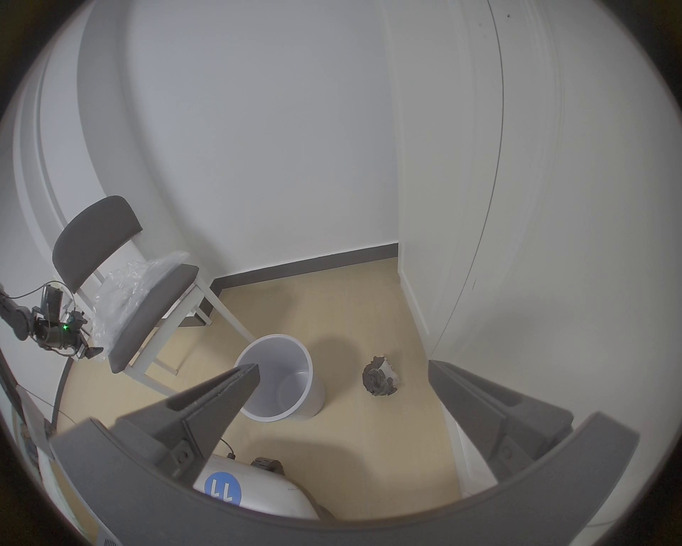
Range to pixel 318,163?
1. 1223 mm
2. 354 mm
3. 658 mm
3
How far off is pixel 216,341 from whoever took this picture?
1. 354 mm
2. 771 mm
2
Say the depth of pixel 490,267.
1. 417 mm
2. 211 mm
2
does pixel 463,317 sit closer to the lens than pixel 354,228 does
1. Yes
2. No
1
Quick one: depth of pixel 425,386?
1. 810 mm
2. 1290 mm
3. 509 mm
3
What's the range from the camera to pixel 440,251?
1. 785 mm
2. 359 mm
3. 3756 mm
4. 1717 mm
2
